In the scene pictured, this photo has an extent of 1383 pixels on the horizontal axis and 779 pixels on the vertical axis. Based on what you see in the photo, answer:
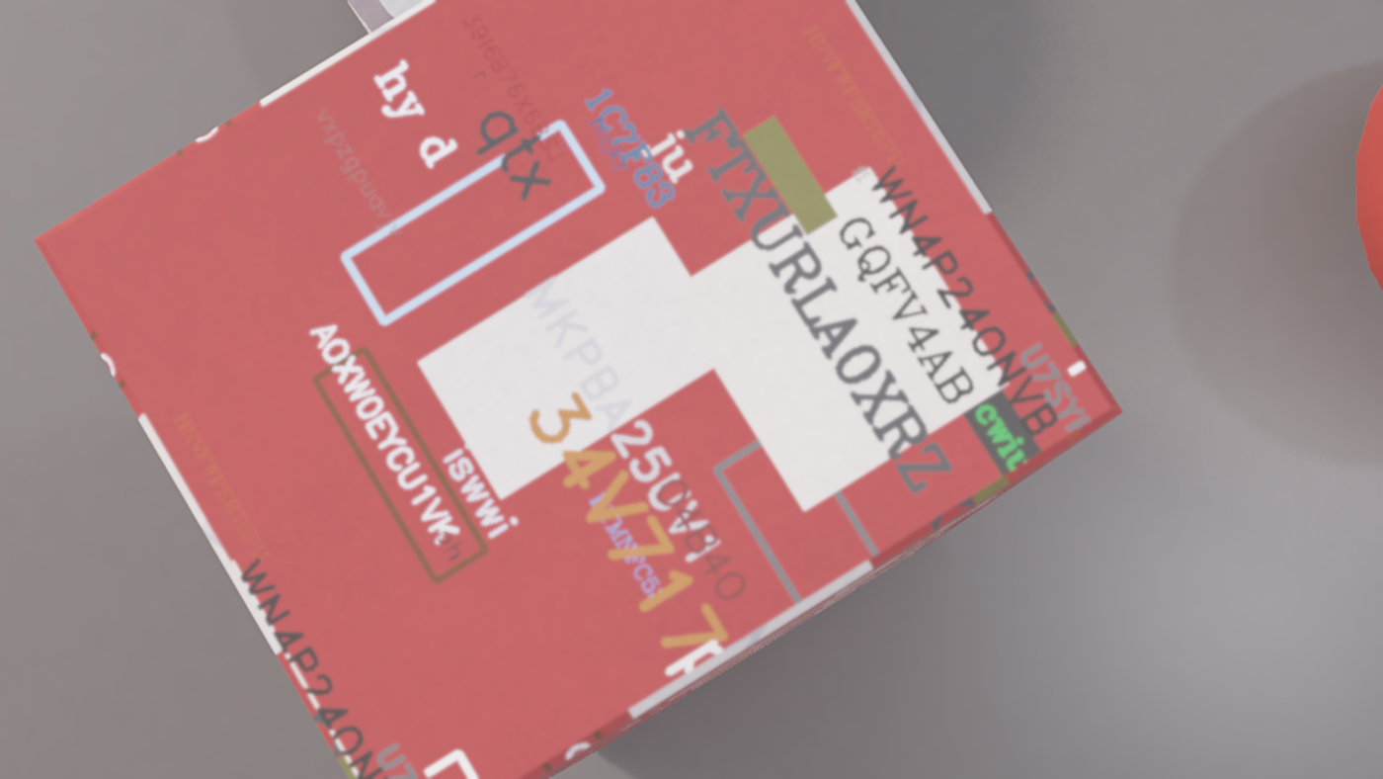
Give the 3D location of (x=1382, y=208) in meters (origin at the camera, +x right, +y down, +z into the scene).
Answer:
(0.107, -0.028, 0.329)

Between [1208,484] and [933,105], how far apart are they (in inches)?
3.21

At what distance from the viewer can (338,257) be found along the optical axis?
18.1cm

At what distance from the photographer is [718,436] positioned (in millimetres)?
178

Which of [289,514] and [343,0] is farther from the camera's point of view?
[343,0]

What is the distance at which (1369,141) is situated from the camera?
334 mm

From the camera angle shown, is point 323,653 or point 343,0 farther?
point 343,0

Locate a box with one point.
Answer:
(569, 359)

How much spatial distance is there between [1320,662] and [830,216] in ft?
0.69

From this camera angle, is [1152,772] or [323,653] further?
[1152,772]

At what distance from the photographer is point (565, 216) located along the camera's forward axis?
181 millimetres

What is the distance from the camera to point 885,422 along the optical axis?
0.582 feet

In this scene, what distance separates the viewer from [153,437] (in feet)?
0.59

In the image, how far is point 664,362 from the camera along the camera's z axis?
17.9 cm

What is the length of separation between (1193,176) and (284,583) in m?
0.23

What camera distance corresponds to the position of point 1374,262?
337 mm

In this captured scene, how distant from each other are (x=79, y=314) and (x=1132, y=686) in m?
0.23

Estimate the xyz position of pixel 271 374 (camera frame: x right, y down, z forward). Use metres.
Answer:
(-0.036, -0.001, 0.180)
